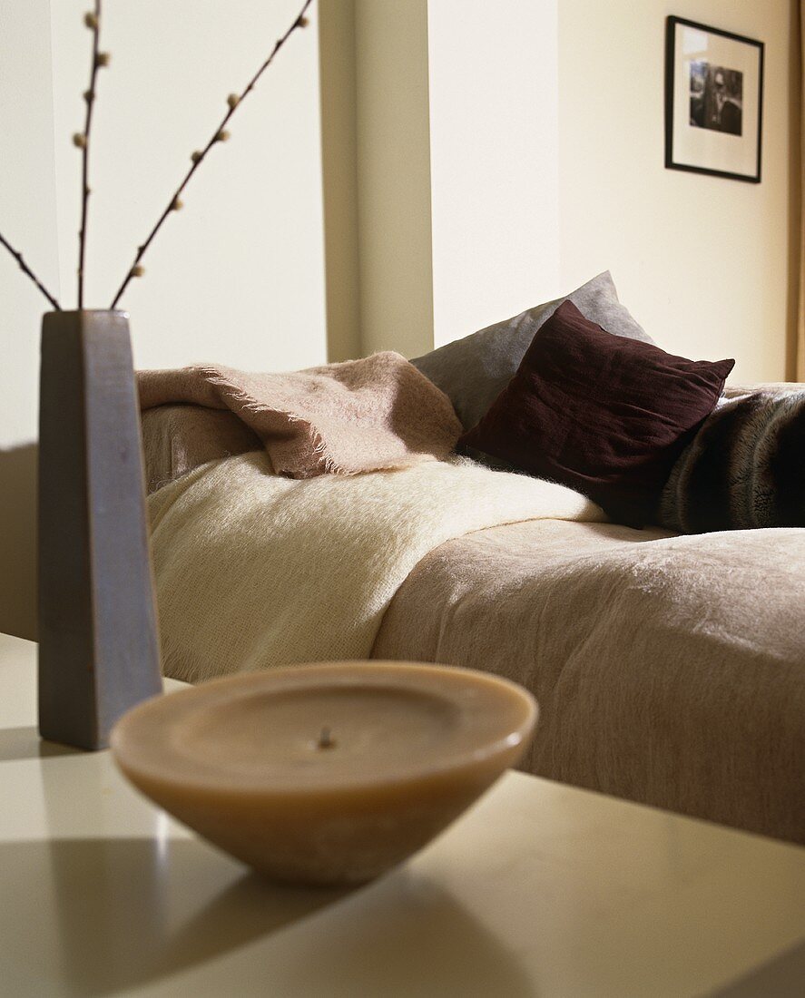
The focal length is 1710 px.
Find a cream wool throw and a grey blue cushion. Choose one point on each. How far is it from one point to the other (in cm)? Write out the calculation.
Cream wool throw: pixel (313, 552), depth ≈ 265.0 cm
Grey blue cushion: pixel (509, 347), depth ≈ 336.5 cm
Gap across the image ≈ 51.8 cm
Depth gap = 336.5 − 265.0 = 71.5 cm
Distance = √(gap across the image² + depth gap²) = √(51.8² + 71.5²) = 88.3 cm
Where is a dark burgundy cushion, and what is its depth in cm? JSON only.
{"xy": [599, 413], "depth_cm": 305.7}
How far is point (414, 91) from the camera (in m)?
4.017
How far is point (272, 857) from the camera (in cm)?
154.1
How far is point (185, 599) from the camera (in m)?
2.747
